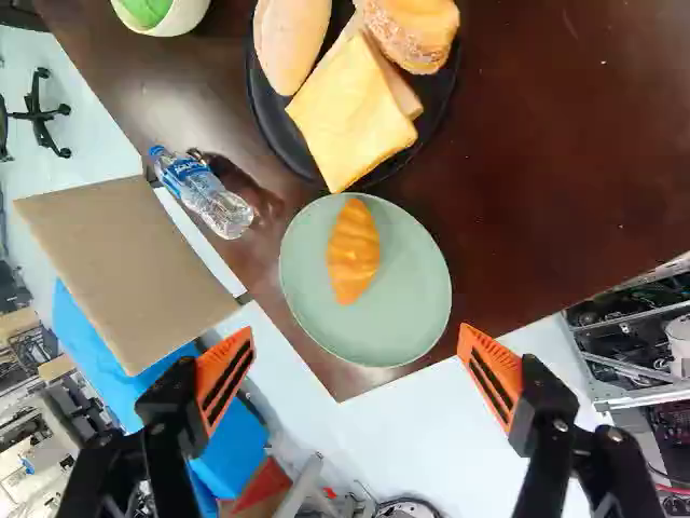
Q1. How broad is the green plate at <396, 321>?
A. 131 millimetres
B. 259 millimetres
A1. B

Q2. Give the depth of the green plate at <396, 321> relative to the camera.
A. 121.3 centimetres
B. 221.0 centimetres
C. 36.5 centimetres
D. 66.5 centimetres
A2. C

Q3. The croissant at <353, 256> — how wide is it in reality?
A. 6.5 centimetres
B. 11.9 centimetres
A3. A

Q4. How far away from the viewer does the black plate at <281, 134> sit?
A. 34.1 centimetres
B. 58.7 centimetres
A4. A

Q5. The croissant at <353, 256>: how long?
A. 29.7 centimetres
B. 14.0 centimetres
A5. B

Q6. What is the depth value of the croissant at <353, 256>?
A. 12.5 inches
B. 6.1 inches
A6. A

